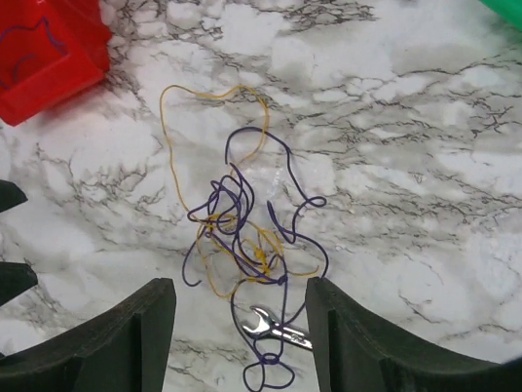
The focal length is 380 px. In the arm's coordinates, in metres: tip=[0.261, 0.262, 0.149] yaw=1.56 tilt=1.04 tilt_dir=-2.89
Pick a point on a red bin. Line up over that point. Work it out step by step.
Red bin: at (25, 54)
Spot straight below the gripper: (320, 283)
Offset right in the picture ≈ -0.291 m
Offset up in the picture ≈ 0.233 m
Picture right, in the arm's axes = (cos(yaw), sin(yaw)) = (cos(1.56), sin(1.56)) = (0.011, 1.000)
Picture up, in the arm's axes = (-sin(yaw), cos(yaw)) = (-1.000, 0.011)
Move = offset right × picture right + offset up × picture up = -0.291 × (0.011, 1.000) + 0.233 × (-1.000, 0.011) = (-0.236, -0.288) m
New position = tip + move = (0.261, 0.262) + (-0.236, -0.288) = (0.025, -0.026) m
Length of the move = √((-0.236)² + (-0.288)²) = 0.372 m
Lined up to begin with (within 0.02 m)? 0.372 ≥ 0.02, so no
